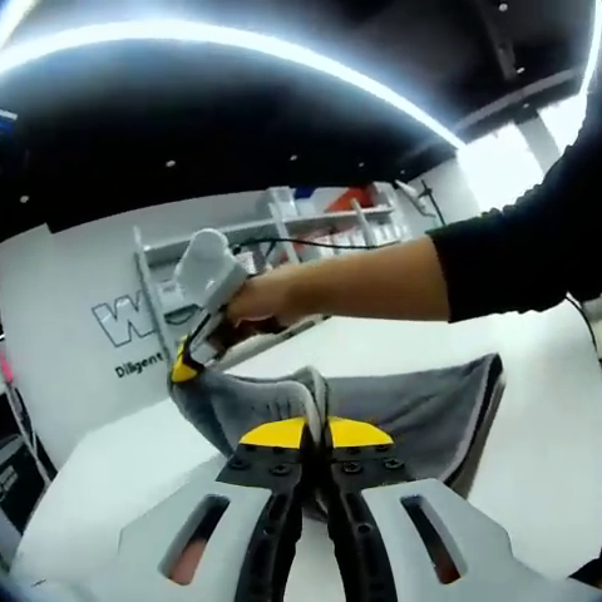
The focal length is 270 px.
1. Placing a thin print of this photo face down on a lightbox and looking down through the paper, which side would the grey towel at (437, 413) appear on: right or left?
[A] left [B] right
[A]
2. If the photo were mistakenly rotated 180 degrees and then flipped left-to-right, which side of centre would the bare forearm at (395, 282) be on, right or left?
[A] left [B] right
[B]
